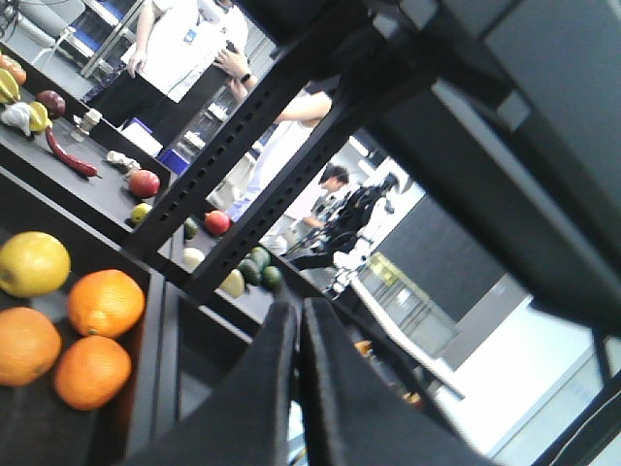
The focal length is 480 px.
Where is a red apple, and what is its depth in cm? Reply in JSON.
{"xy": [143, 180], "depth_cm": 130.5}
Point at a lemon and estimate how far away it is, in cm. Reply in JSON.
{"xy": [35, 261], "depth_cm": 59.0}
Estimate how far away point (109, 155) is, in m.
1.419
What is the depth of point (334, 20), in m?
0.754
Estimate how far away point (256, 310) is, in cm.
128.9
